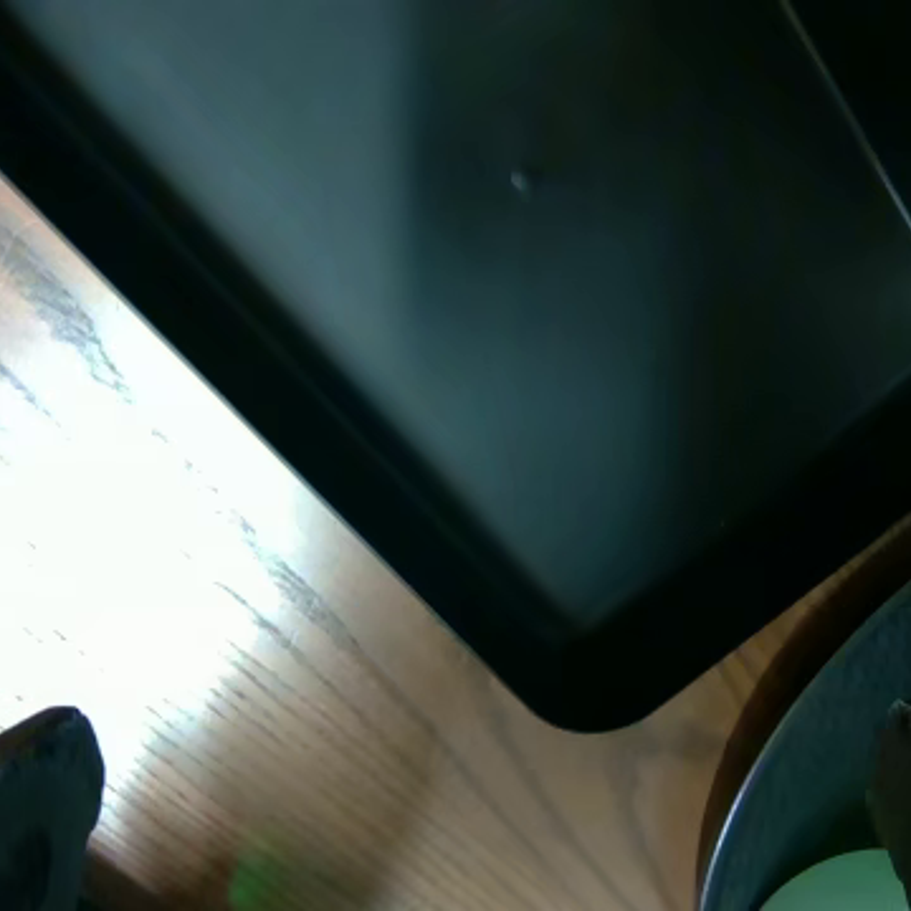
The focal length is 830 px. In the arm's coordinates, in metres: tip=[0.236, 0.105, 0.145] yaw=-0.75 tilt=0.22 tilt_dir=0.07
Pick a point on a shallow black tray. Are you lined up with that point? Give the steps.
Shallow black tray: pixel (507, 302)
Spot straight below the gripper: (402, 416)
Offset right in the picture ~ 0.032 m
Offset up in the picture ~ 0.034 m
Picture right, in the arm's axes = (cos(yaw), sin(yaw)) = (cos(-0.75), sin(-0.75)) = (0.732, -0.682)
Picture up, in the arm's axes = (-sin(yaw), cos(yaw)) = (0.682, 0.732)
Move = offset right * picture right + offset up * picture up = 0.032 * (0.732, -0.682) + 0.034 * (0.682, 0.732) = (0.047, 0.003) m
Target = tip + move = (0.236, 0.105) + (0.047, 0.003) = (0.283, 0.108) m
Distance to move = sqrt(0.047**2 + 0.003**2) = 0.047 m
Lined up (within 0.02 m)? 0.047 >= 0.02, so no
